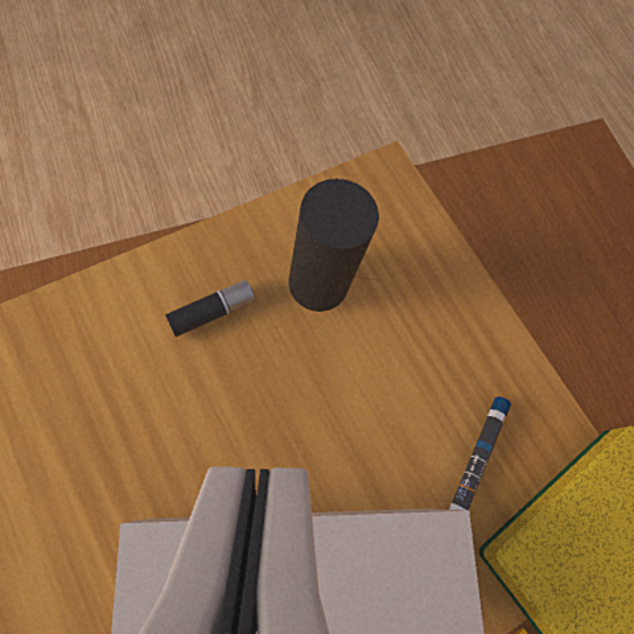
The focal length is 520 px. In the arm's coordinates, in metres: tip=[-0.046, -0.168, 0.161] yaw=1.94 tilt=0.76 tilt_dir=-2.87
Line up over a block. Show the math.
Block: at (354, 571)
Where the gripper would land if it went straight down: (255, 494)
Offset right in the image ~ 0.042 m
Offset up in the image ~ -0.030 m
Image right, in the arm's axes = (cos(yaw), sin(yaw)) = (cos(1.94), sin(1.94)) = (-0.361, 0.933)
Image up, in the arm's axes = (-sin(yaw), cos(yaw)) = (-0.933, -0.361)
Move = offset right * image right + offset up * image up = 0.042 * (-0.361, 0.933) + (-0.030) * (-0.933, -0.361) = (0.013, 0.050) m
Goal = tip + move = (-0.046, -0.168) + (0.013, 0.050) = (-0.033, -0.118) m
Length of the move = sqrt(0.013**2 + 0.050**2) = 0.052 m
Lined up already (within 0.02 m)? 0.052 >= 0.02, so no
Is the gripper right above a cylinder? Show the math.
Cylinder: at (330, 242)
Where the gripper would land if it went straight down: (255, 494)
Offset right in the image ~ 0.029 m
Offset up in the image ~ 0.107 m
Image right, in the arm's axes = (cos(yaw), sin(yaw)) = (cos(1.94), sin(1.94)) = (-0.361, 0.933)
Image up, in the arm's axes = (-sin(yaw), cos(yaw)) = (-0.933, -0.361)
Move = offset right * image right + offset up * image up = 0.029 * (-0.361, 0.933) + 0.107 * (-0.933, -0.361) = (-0.110, -0.012) m
Goal = tip + move = (-0.046, -0.168) + (-0.110, -0.012) = (-0.156, -0.180) m
Length of the move = sqrt((-0.110)**2 + (-0.012)**2) = 0.111 m
Lined up (within 0.02 m)? 0.111 >= 0.02, so no
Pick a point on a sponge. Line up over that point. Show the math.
Sponge: at (604, 540)
Where the gripper would land if it went straight down: (255, 494)
Offset right in the image ~ 0.177 m
Offset up in the image ~ -0.020 m
Image right, in the arm's axes = (cos(yaw), sin(yaw)) = (cos(1.94), sin(1.94)) = (-0.361, 0.933)
Image up, in the arm's axes = (-sin(yaw), cos(yaw)) = (-0.933, -0.361)
Move = offset right * image right + offset up * image up = 0.177 * (-0.361, 0.933) + (-0.020) * (-0.933, -0.361) = (-0.045, 0.172) m
Goal = tip + move = (-0.046, -0.168) + (-0.045, 0.172) = (-0.091, 0.004) m
Length of the move = sqrt((-0.045)**2 + 0.172**2) = 0.178 m
Lined up already (within 0.02 m)? 0.178 >= 0.02, so no
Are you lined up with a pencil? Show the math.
Pencil: at (481, 455)
Where the gripper would land if it went straight down: (255, 494)
Offset right in the image ~ 0.123 m
Offset up in the image ~ 0.022 m
Image right, in the arm's axes = (cos(yaw), sin(yaw)) = (cos(1.94), sin(1.94)) = (-0.361, 0.933)
Image up, in the arm's axes = (-sin(yaw), cos(yaw)) = (-0.933, -0.361)
Move = offset right * image right + offset up * image up = 0.123 * (-0.361, 0.933) + 0.022 * (-0.933, -0.361) = (-0.065, 0.107) m
Goal = tip + move = (-0.046, -0.168) + (-0.065, 0.107) = (-0.111, -0.061) m
Length of the move = sqrt((-0.065)**2 + 0.107**2) = 0.125 m
Lined up (within 0.02 m)? 0.125 >= 0.02, so no
